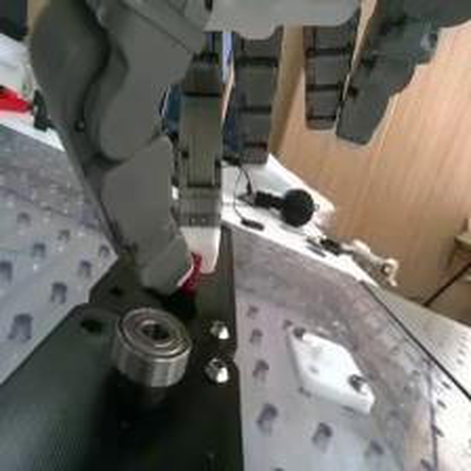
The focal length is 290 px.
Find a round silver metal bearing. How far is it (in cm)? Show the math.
Position in the image: (152, 345)
Edges: (113, 340), (187, 355)
Size in pixels = sqrt((187 - 113)**2 + (355 - 340)**2) = 76 px
Actual size ~ 2.2 cm
Distance from the camera = focal length * actual size / size in pixels = 290 * 2.2 / 76 = 8.4 cm
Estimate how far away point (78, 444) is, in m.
0.07
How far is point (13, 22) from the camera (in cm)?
106.5
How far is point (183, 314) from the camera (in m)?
0.14
